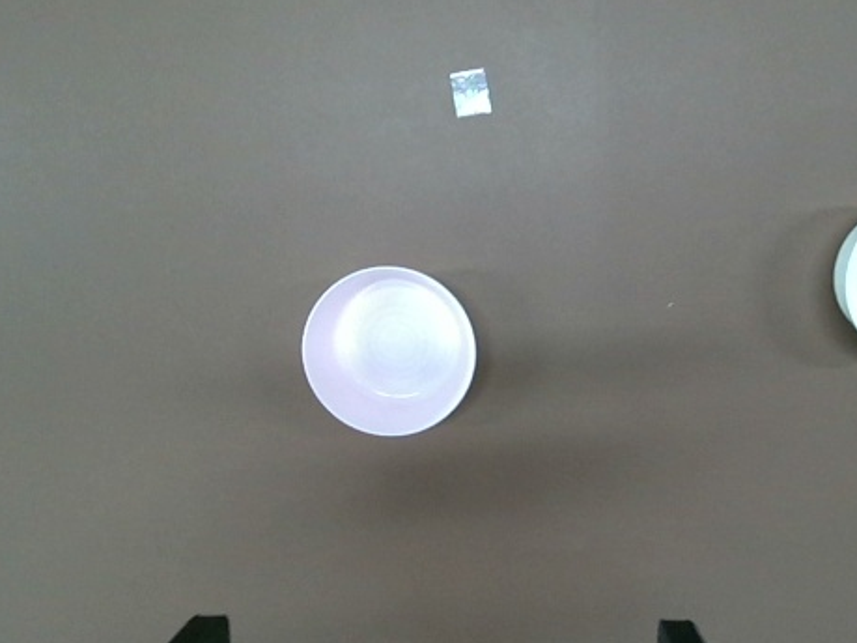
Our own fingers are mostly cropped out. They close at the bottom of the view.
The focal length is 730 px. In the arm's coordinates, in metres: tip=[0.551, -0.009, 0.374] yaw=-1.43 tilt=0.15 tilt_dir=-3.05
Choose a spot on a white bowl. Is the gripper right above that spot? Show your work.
White bowl: pixel (389, 337)
Where the gripper would land: (482, 321)
Gap right in the picture ≈ -0.070 m
Gap up in the picture ≈ -0.010 m
Picture right, in the arm's axes = (cos(yaw), sin(yaw)) = (cos(-1.43), sin(-1.43)) = (0.140, -0.990)
Picture up, in the arm's axes = (-sin(yaw), cos(yaw)) = (0.990, 0.140)
Move = gap right × picture right + gap up × picture up = -0.070 × (0.140, -0.990) + (-0.010) × (0.990, 0.140) = (-0.020, 0.068) m
Target = tip + move = (0.551, -0.009) + (-0.020, 0.068) = (0.531, 0.059) m
Distance to move = √((-0.020)² + 0.068²) = 0.071 m
Lined up (within 0.02 m)? 0.071 ≥ 0.02, so no
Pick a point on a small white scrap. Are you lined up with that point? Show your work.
Small white scrap: pixel (469, 85)
Where the gripper would land: (482, 321)
Gap right in the picture ≈ -0.007 m
Gap up in the picture ≈ 0.168 m
Picture right, in the arm's axes = (cos(yaw), sin(yaw)) = (cos(-1.43), sin(-1.43)) = (0.140, -0.990)
Picture up, in the arm's axes = (-sin(yaw), cos(yaw)) = (0.990, 0.140)
Move = gap right × picture right + gap up × picture up = -0.007 × (0.140, -0.990) + 0.168 × (0.990, 0.140) = (0.165, 0.030) m
Target = tip + move = (0.551, -0.009) + (0.165, 0.030) = (0.716, 0.021) m
Distance to move = √(0.165² + 0.030²) = 0.168 m
Lined up (within 0.02 m)? 0.168 ≥ 0.02, so no
